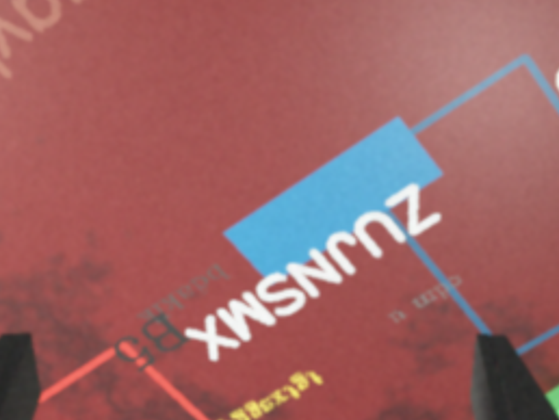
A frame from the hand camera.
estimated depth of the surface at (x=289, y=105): 34.8 cm
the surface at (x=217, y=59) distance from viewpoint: 33.7 cm
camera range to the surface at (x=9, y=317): 39.3 cm
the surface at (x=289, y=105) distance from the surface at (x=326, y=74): 1.8 cm
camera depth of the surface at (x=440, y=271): 38.9 cm
